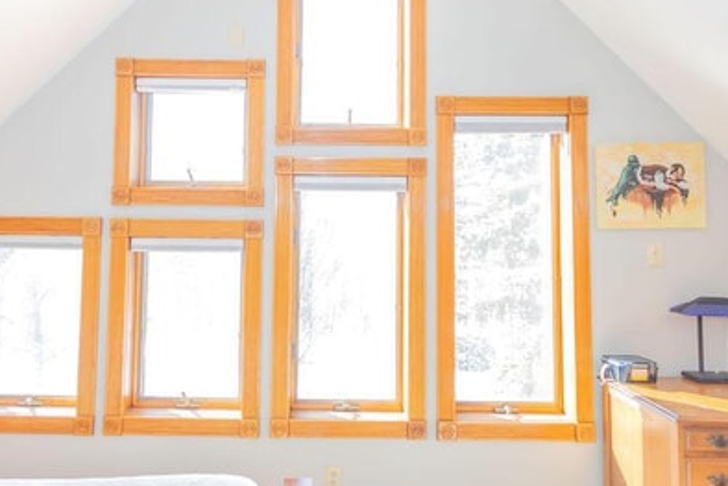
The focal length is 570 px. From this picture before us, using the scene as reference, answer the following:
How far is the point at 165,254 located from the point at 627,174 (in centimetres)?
228

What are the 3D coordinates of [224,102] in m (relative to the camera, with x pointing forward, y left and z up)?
(2.77, 0.71, 0.71)

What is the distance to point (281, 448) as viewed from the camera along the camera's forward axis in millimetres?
2715

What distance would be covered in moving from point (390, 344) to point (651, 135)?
1.61 m

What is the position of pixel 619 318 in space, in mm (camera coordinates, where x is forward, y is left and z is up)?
(2828, -1194, -346)

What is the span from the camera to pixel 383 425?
2733 millimetres

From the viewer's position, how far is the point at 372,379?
2.88 meters

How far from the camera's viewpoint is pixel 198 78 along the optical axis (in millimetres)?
2645

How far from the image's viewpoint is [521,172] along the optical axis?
9.53ft

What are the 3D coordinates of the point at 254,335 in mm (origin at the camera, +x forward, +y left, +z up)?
(2681, 527, -431)

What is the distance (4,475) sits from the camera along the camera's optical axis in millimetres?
2633

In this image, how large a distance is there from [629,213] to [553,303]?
560 millimetres

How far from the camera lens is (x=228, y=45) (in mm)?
2644

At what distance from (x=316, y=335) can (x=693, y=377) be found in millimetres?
1711

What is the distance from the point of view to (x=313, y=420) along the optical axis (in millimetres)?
2726

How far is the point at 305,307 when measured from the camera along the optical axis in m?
2.82

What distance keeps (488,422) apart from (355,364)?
670mm

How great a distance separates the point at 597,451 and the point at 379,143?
1763 millimetres
